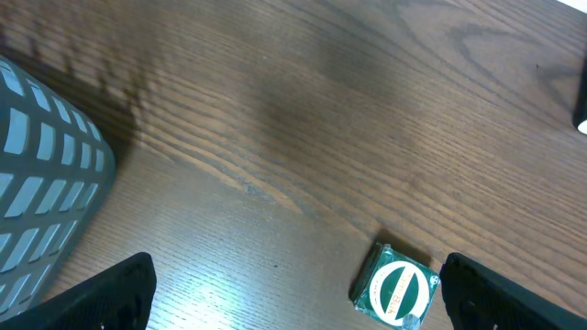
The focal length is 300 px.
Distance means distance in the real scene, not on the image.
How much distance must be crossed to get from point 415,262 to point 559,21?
0.344 metres

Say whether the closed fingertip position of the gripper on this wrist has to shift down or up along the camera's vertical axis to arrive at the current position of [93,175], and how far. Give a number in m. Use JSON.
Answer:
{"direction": "up", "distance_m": 0.026}

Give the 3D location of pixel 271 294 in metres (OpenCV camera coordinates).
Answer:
(-0.023, 0.122, 0.280)

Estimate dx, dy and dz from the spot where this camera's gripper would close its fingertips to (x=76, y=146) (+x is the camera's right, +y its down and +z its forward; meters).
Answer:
(-0.146, -0.047, 0.103)

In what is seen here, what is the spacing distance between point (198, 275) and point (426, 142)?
0.267m

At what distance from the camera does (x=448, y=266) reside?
0.089 meters

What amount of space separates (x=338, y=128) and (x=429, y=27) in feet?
0.538

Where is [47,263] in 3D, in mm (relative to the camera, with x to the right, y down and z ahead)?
(-196, 78, 233)

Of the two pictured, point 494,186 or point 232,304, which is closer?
point 232,304

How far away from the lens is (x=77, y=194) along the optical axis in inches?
8.54

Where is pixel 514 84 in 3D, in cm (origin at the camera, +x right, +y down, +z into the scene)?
(25.0, -9.3, 33.8)

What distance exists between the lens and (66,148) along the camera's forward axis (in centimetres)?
18.6

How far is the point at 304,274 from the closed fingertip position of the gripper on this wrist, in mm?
204

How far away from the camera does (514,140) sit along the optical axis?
1.075 feet

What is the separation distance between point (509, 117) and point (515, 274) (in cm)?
16.9

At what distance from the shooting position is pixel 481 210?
313 millimetres

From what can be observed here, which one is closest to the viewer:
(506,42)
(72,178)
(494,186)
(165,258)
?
(72,178)

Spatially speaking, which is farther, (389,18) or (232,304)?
(389,18)

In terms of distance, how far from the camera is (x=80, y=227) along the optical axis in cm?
25.7

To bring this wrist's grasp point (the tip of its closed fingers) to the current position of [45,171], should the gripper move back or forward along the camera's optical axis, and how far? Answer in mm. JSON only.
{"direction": "forward", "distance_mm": 75}

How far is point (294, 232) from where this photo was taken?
0.954ft

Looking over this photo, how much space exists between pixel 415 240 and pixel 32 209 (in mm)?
309

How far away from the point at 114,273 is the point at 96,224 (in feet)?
0.794

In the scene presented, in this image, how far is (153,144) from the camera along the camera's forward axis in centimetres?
28.9

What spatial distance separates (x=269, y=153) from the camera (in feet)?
0.982

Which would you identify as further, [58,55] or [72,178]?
[58,55]

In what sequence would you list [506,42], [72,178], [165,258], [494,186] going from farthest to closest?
[506,42] → [494,186] → [165,258] → [72,178]
